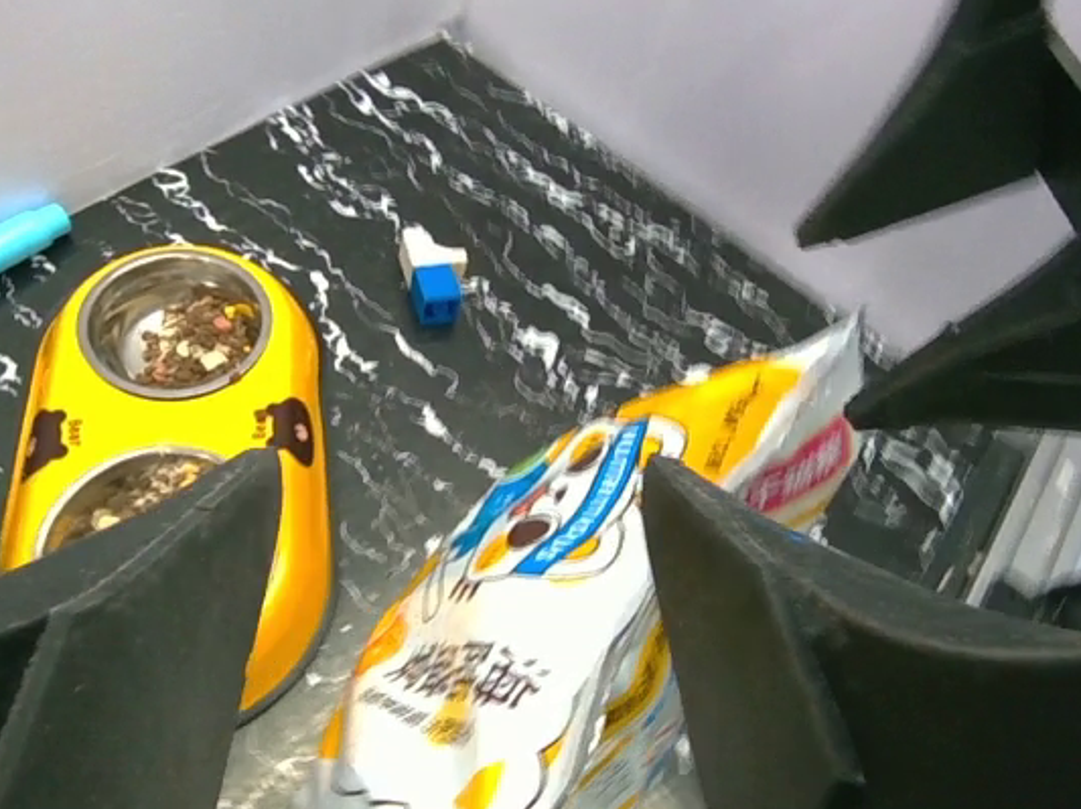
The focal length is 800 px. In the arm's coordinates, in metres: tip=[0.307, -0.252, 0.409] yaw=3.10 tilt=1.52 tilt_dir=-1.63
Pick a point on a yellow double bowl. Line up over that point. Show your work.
Yellow double bowl: at (104, 434)
Going straight down, the gripper lands at: (370, 722)
Gap right in the picture: about -0.173 m
Gap up in the picture: about 0.200 m
Picture right, in the arm's axes = (cos(yaw), sin(yaw)) = (cos(3.10), sin(3.10)) = (-0.999, 0.042)
Picture up, in the arm's axes = (-sin(yaw), cos(yaw)) = (-0.042, -0.999)
Move = gap right * picture right + gap up * picture up = -0.173 * (-0.999, 0.042) + 0.200 * (-0.042, -0.999) = (0.164, -0.207) m
Target = tip + move = (0.307, -0.252) + (0.164, -0.207) = (0.471, -0.459) m
Distance to move = sqrt(0.164^2 + (-0.207)^2) = 0.264 m
Lined up before the move (within 0.02 m)? 0.264 >= 0.02, so no
